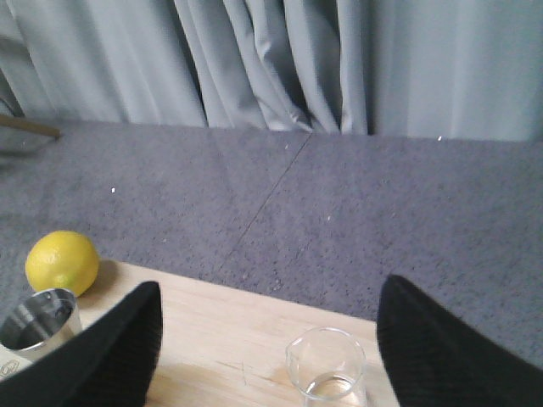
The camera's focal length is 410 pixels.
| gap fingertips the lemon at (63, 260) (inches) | 13.2 |
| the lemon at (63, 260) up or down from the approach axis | down |
